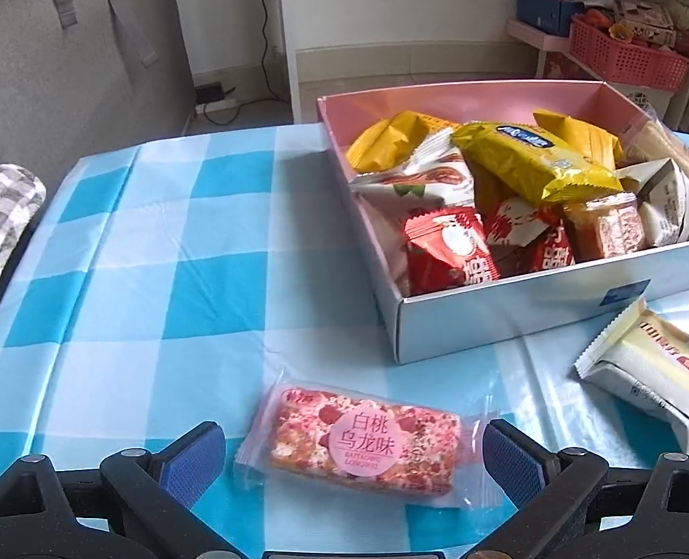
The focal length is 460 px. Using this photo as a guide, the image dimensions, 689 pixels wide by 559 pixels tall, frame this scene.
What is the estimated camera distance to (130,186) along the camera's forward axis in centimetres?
32.1

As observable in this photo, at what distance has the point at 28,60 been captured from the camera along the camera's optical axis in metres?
0.34

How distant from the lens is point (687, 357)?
0.609ft

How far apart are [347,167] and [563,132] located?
0.488 feet

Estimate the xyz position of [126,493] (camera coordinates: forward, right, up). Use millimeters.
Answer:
(74, -42, -40)

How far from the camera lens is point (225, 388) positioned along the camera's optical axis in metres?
0.21

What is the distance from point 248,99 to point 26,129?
844mm

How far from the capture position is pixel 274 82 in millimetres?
1092

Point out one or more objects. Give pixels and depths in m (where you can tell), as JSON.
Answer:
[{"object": "nearly full pink-lined cardboard box", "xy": [572, 309], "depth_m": 0.213}, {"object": "pink clear-wrapped nougat bar", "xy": [364, 446]}]

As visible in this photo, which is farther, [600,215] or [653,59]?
[653,59]

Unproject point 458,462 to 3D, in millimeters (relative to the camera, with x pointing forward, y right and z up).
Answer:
(164, 44, -70)

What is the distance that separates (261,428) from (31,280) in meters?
0.20

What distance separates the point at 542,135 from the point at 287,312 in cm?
17.3

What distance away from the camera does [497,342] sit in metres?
0.22

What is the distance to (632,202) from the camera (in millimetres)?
223

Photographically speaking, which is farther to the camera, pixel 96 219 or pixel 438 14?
pixel 438 14

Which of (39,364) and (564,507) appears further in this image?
(39,364)

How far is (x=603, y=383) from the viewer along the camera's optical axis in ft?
0.65
